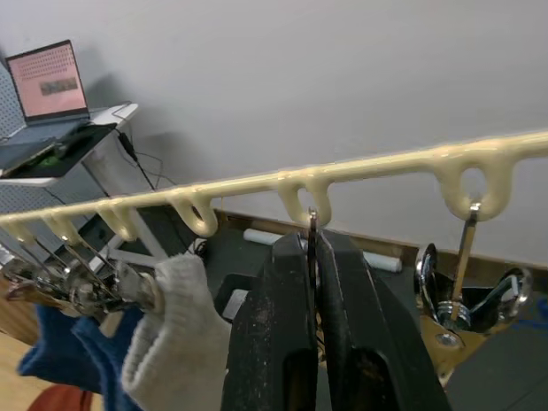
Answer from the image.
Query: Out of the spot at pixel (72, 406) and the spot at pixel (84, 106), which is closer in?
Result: The spot at pixel (72, 406)
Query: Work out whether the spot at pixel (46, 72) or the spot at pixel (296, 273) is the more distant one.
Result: The spot at pixel (46, 72)
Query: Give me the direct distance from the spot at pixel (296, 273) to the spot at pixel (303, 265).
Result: 0.4 cm
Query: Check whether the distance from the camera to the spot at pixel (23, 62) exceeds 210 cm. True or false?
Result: False
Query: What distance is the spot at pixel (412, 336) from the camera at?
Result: 6.3 cm
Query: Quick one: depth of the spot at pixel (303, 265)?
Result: 7.8 cm
